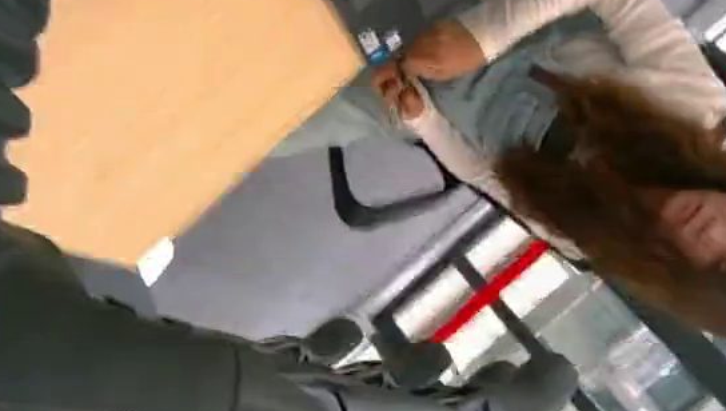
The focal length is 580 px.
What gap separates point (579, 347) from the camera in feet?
10.84

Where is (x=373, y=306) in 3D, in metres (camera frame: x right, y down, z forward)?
(0.075, 0.652, 3.738)

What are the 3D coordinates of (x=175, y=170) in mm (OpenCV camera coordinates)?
(-183, -35, 595)

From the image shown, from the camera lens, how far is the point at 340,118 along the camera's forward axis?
3.249 feet

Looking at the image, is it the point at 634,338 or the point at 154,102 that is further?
the point at 634,338

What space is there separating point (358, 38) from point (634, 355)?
3199 millimetres

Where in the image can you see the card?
(375, 42)

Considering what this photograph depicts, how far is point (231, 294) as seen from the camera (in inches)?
102.56

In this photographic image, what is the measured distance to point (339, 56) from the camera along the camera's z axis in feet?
2.03

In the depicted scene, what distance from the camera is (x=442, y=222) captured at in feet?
11.57

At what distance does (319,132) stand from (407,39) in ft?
1.22

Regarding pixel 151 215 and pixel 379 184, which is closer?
pixel 151 215

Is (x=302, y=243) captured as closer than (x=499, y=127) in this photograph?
No

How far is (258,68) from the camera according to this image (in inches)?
22.15

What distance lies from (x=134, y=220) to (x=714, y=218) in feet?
2.25

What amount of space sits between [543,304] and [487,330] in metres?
0.39

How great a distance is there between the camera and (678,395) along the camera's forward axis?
3.03m

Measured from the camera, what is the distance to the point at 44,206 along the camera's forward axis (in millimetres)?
531
